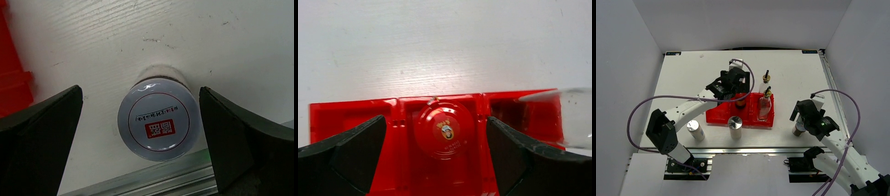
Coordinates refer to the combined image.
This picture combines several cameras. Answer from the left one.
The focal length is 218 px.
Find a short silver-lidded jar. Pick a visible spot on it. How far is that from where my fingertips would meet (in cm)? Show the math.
Where the fingertips would meet: pixel (140, 91), depth ≈ 14.9 cm
Short silver-lidded jar: pixel (159, 120), depth ≈ 15.7 cm
Forward = object depth − fingertip depth = 15.7 − 14.9 = 0.8 cm
Right of the fingertips ≈ 1.3 cm
Down from the fingertips ≈ 2.2 cm
Distance = √(forward² + right² + down²) = √(0.8² + 1.3² + 2.2²) = 2.7 cm
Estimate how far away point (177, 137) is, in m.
0.157
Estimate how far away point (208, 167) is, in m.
0.258
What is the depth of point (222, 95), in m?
0.247
